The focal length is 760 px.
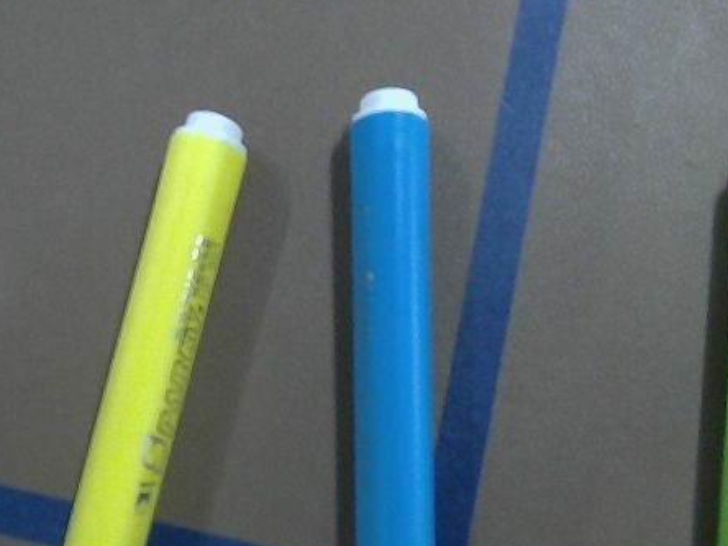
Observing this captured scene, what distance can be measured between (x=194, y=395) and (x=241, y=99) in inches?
2.52

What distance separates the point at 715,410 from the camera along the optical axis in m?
0.158

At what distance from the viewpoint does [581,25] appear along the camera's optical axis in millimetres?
167

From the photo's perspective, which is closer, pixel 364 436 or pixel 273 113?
pixel 364 436

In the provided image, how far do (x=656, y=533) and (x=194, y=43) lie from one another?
14.1cm

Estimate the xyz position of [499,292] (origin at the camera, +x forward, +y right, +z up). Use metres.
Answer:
(0.160, 0.028, -0.004)

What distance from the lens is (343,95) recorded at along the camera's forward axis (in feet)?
0.536

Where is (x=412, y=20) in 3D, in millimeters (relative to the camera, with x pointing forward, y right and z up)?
(166, 10, 54)

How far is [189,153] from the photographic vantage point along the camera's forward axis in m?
0.148

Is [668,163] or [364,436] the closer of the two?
[364,436]

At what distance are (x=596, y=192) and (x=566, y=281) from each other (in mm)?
20

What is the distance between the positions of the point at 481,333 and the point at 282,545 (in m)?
0.060

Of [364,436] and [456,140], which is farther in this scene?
[456,140]

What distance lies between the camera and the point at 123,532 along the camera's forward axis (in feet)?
0.461

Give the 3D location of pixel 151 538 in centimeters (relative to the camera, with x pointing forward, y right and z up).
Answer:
(15.1, -4.4, -5.4)

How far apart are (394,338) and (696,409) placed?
67 millimetres

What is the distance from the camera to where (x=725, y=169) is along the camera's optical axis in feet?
0.538

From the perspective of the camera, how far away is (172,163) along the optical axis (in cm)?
14.9

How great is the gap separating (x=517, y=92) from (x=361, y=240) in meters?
0.050

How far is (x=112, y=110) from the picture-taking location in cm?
16.2

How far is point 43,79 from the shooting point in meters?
0.162
